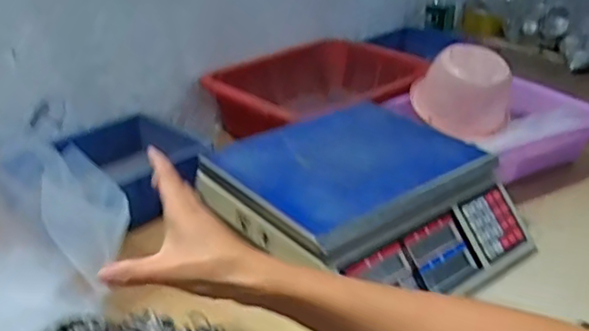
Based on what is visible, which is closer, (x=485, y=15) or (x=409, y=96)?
(x=409, y=96)

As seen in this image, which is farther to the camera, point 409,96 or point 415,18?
point 415,18

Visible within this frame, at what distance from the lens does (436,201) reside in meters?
0.654

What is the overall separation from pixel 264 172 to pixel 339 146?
104 mm

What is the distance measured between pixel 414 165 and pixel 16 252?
440 mm

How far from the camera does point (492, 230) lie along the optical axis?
68.6cm

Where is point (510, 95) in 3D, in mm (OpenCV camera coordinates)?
(340, -111, 939)

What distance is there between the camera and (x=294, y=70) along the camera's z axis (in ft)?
3.475

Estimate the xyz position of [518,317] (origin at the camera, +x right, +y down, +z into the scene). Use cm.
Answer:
(14.2, 9.7, 37.8)

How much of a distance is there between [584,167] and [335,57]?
1.545 feet

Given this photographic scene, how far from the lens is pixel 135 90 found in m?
0.870

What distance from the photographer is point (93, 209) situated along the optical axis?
0.599 meters

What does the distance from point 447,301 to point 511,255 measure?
1.087 ft

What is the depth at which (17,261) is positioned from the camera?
1.925 ft

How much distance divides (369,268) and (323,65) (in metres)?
0.595

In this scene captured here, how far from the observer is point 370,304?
389 mm

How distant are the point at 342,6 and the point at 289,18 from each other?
131 mm

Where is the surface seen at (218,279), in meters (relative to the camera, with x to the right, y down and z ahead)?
(-0.051, 0.077, 0.402)

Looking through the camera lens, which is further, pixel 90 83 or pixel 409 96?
pixel 409 96

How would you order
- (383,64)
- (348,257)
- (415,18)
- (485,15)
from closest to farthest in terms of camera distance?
(348,257), (383,64), (415,18), (485,15)

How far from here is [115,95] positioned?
0.855 m

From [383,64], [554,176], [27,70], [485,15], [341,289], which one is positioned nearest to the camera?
[341,289]

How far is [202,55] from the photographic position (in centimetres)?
153.8
